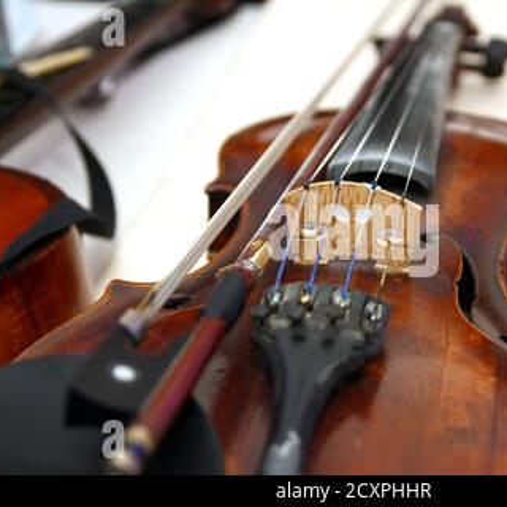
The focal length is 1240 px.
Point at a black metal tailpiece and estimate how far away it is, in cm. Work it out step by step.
Pixel: (311, 358)
Edges: (271, 474), (335, 287)
Apparent span = sqrt((335 - 271)**2 + (474 - 287)**2) = 198 px
Real span ~ 5.5 cm
Distance from the camera = focal length * real span / apparent span = 1240 * 5.5 / 198 = 34.4 cm
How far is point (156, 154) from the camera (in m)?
0.61
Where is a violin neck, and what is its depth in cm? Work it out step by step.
Pixel: (404, 118)
Edges: (371, 179), (453, 22)
Apparent span = sqrt((453 - 371)**2 + (179 - 22)**2) = 177 px
Real span ~ 6.9 cm
Distance from the camera = focal length * real span / apparent span = 1240 * 6.9 / 177 = 48.3 cm
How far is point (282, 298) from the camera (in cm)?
36.3
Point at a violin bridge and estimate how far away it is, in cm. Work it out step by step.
Pixel: (352, 225)
Edges: (287, 216), (419, 233)
Apparent span = sqrt((419 - 287)**2 + (233 - 216)**2) = 133 px
Real span ~ 4.3 cm
Distance from the camera = focal length * real span / apparent span = 1240 * 4.3 / 133 = 40.1 cm
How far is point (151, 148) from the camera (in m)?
0.62
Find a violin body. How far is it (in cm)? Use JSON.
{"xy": [434, 328], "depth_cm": 37.5}
